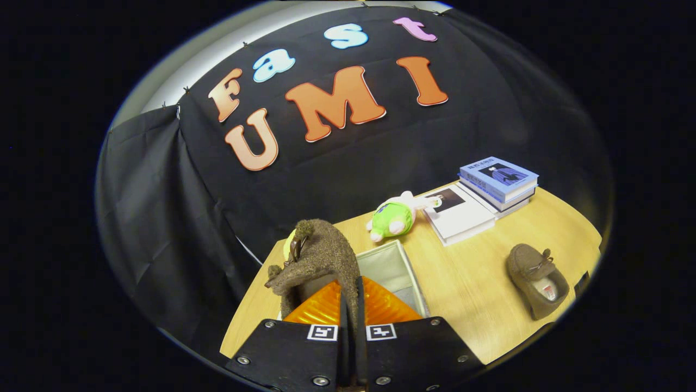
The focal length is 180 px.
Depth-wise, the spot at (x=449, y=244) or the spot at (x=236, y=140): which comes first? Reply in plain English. The spot at (x=449, y=244), I think.
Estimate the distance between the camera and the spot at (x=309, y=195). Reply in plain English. The depth is 0.804 m.
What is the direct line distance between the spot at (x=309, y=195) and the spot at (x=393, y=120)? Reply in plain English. Somewhere around 0.528 m.
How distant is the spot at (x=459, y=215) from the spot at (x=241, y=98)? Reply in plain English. Somewhere around 1.049 m.
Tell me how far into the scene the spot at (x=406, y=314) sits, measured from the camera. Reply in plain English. It's 0.082 m away.
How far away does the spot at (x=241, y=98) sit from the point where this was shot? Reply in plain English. That's 0.584 m.
